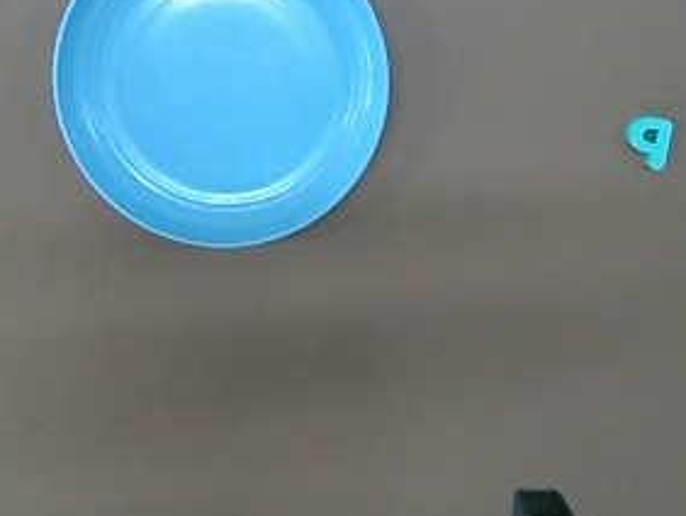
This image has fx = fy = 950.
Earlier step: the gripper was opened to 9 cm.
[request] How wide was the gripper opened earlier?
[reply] The gripper was opened to 9 cm.
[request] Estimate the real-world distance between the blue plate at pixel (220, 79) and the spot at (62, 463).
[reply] 27.7cm.
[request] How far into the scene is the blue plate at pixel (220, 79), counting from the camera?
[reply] 56.1cm.
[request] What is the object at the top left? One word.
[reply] Plate
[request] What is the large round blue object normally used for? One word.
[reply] Eating
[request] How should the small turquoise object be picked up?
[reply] Pinch it gently by its sides.
